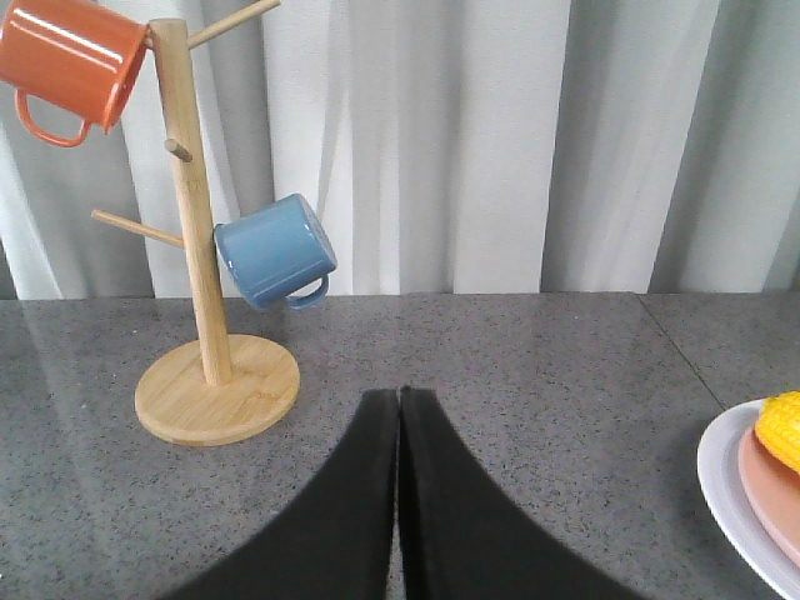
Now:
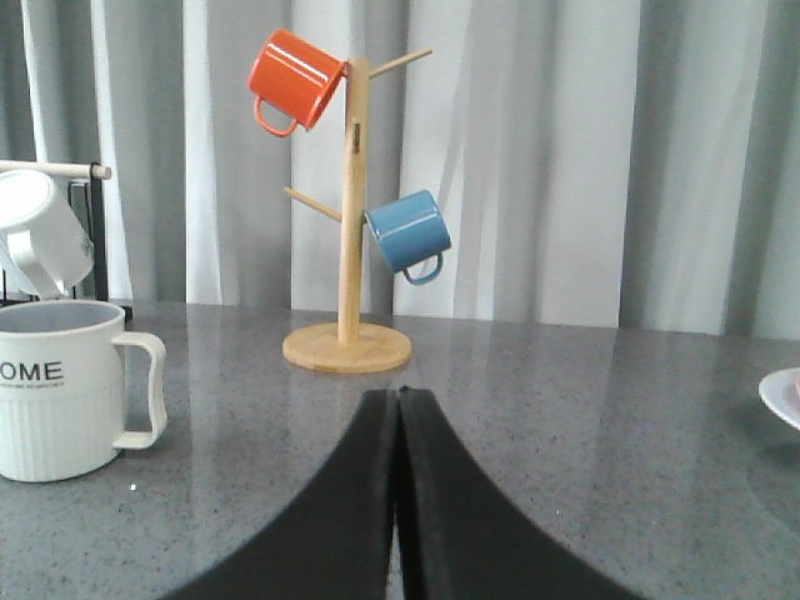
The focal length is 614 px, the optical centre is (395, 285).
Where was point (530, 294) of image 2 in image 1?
[442, 257]
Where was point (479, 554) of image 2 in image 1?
on the gripper
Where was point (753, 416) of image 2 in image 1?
[687, 464]
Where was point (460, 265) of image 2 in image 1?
[357, 233]
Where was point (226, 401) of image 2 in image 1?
[53, 538]
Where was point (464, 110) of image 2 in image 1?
[344, 46]
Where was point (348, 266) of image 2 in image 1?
[203, 300]
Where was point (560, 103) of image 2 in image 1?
[472, 28]
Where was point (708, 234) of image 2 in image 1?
[646, 187]
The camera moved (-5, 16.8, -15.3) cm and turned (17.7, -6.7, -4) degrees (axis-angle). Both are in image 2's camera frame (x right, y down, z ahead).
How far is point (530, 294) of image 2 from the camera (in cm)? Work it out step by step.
In image 1: (442, 257)
Lens distortion: small
Corrected for the turn = (442, 257) rotated by (-17.7, 6.7, 4) degrees = (514, 458)
Disparity in y = 458 - 294 = 164 px
Pixels from centre = 458 - 285 = 173 px
Depth = (focal length * move down - pixels from centre * move ahead) / disparity = (614 * 16.8 - 173 * (-15.3)) / 164 = (10315.2 - (-2646.9)) / 164 = 12962.1 / 164 = 79.0 cm
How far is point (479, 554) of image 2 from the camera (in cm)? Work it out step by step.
In image 1: it moves with the camera, so can't triangulate
Estimated depth ~ 6.4 cm
